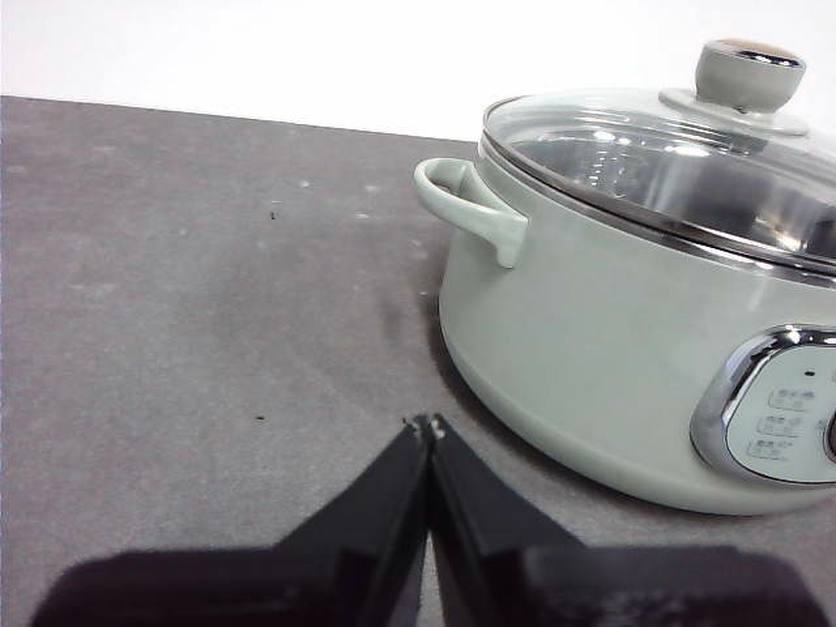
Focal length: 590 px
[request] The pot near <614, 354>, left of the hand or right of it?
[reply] right
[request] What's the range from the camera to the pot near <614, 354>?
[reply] 0.239 m
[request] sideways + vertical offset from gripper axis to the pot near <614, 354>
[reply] right 0.075 m; down 0.027 m
